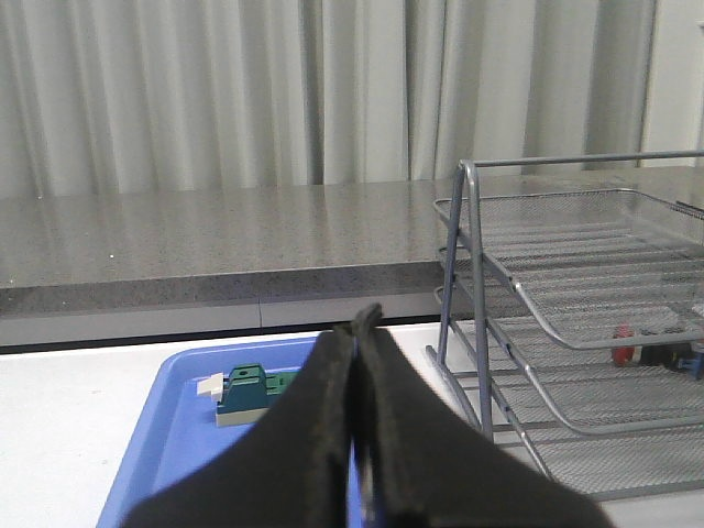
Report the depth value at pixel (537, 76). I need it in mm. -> 1311 millimetres
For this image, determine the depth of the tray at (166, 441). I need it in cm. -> 53.8 centimetres
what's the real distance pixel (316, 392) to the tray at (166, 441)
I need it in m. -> 0.512 metres
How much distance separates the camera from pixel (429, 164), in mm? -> 1339 millimetres
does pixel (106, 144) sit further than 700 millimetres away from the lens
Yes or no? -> yes
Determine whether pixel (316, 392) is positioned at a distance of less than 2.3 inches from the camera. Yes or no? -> no
